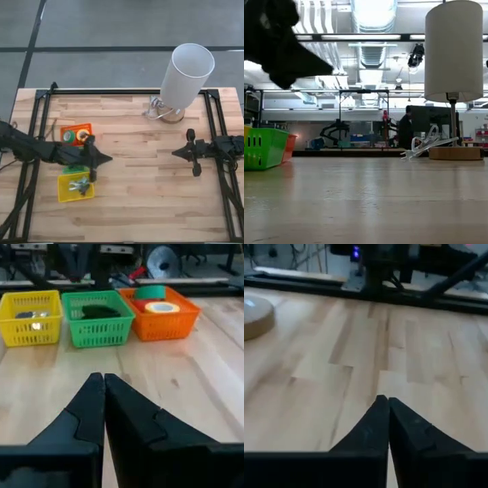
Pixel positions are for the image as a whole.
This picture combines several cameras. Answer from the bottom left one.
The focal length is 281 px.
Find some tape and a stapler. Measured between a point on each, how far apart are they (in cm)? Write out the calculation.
Tape: pixel (161, 307), depth: about 49.7 cm
Stapler: pixel (100, 311), depth: about 52.8 cm
Offset across the image: about 10.6 cm
Depth offset = 52.8 - 49.7 = 3.1 cm
Straight-line distance = sqrt(offset across the image^2 + depth offset^2) = sqrt(10.6^2 + 3.1^2) = 11.0 cm
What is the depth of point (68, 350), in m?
0.468
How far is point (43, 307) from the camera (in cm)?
57.9
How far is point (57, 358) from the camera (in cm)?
44.5
